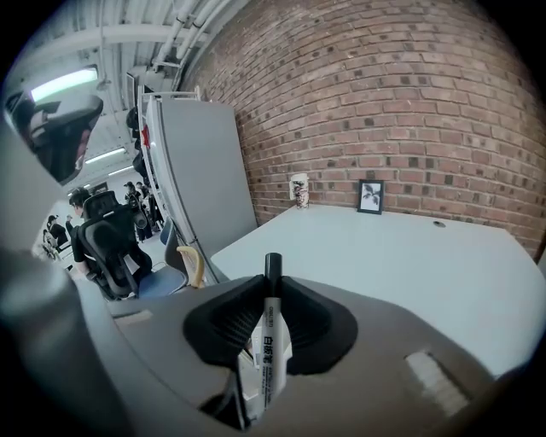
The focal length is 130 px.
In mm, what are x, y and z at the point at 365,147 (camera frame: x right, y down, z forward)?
(396, -291, 447)

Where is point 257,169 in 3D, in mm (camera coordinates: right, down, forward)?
(-115, -330, 900)

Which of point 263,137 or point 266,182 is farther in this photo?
point 266,182

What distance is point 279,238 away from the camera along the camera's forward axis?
1.504 ft

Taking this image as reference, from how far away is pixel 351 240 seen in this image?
14.56 inches

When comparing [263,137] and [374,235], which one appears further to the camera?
[263,137]

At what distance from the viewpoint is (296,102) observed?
0.536 meters

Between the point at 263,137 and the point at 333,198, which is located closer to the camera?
the point at 333,198

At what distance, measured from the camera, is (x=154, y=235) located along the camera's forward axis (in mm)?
2579

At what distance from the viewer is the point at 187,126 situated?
537mm

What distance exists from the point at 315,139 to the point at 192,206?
0.735m

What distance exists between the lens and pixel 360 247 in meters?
0.332

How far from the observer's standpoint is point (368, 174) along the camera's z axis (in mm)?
482

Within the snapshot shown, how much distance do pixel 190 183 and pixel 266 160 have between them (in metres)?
0.486

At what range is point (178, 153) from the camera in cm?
53.9

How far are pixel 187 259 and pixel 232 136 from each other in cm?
81.1

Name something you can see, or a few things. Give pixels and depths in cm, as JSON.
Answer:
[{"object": "black cap", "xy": [273, 268], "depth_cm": 11.1}]

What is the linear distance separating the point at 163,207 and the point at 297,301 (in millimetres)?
1212
